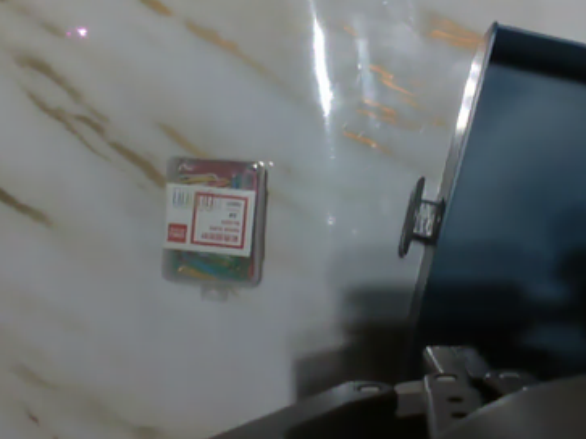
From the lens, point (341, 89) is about 404 millimetres away.
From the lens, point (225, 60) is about 407 millimetres away.
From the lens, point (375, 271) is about 411 millimetres away.
